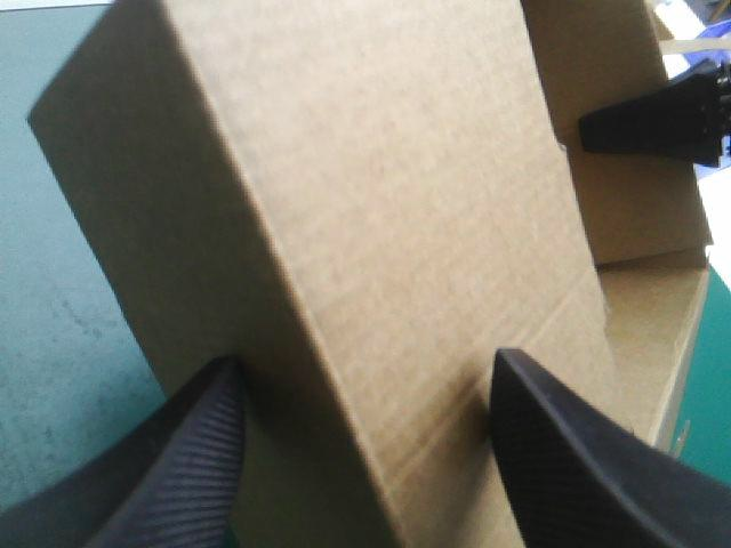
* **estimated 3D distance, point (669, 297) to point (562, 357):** 217 millimeters.
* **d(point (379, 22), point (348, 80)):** 21 millimeters.
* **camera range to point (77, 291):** 391 millimeters.
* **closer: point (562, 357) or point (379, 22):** Point (379, 22).
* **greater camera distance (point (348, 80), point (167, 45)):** Point (348, 80).
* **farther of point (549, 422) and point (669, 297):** Point (669, 297).
